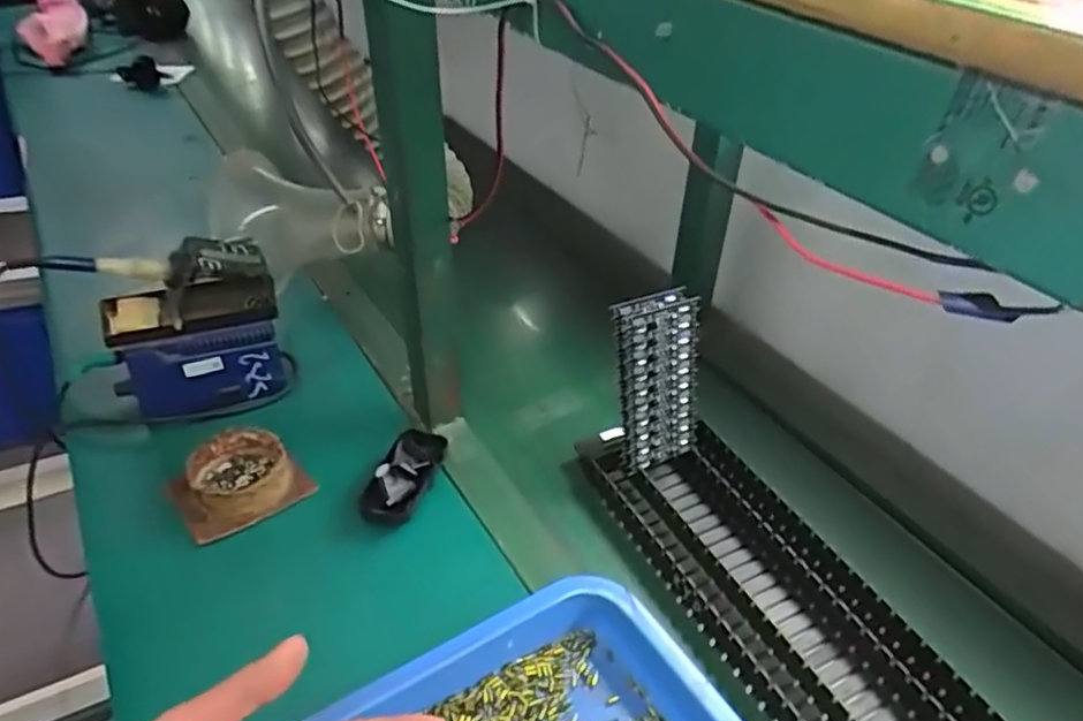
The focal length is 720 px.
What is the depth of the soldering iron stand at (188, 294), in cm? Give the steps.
Endpoints: (99, 303), (269, 272)
Physical span ≈ 17.4 cm
Apparent span = √((269 − 99)² + (303 − 272)²) = 173 px
Depth = focal length × physical span ÷ apparent span = 720 × 17.4 ÷ 173 = 72.4 cm
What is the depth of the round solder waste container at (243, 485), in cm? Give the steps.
Endpoints: (177, 507), (288, 452)
Physical span ≈ 11.7 cm
Apparent span = √((288 − 177)² + (507 − 452)²) = 124 px
Depth = focal length × physical span ÷ apparent span = 720 × 11.7 ÷ 124 = 67.9 cm
